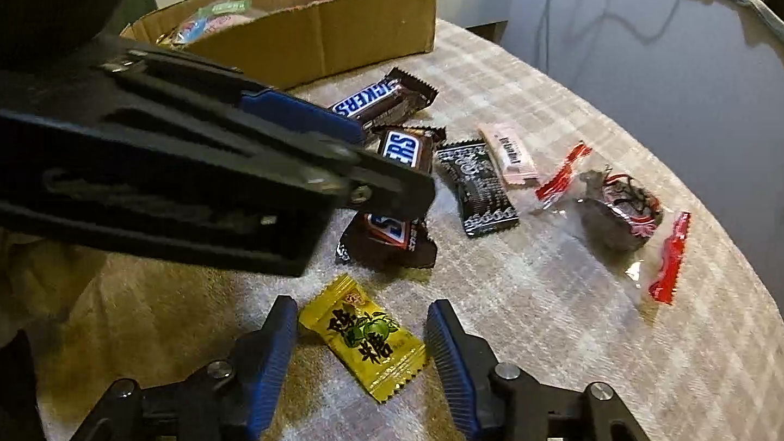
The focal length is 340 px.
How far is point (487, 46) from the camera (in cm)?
25.4
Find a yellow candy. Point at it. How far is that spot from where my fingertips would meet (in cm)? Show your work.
Where the fingertips would meet: at (361, 313), depth ≈ 12.9 cm
Yellow candy: at (361, 337), depth ≈ 11.7 cm
Ahead = object depth - fingertip depth = 11.7 - 12.9 = -1.2 cm
Right of the fingertips ≈ 0.0 cm
Down from the fingertips ≈ 0.6 cm
Straight-line distance = √(ahead² + right² + down²) = √((-1.2)² + 0.0² + 0.6²) = 1.3 cm
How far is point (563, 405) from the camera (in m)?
0.065
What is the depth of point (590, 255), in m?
0.134
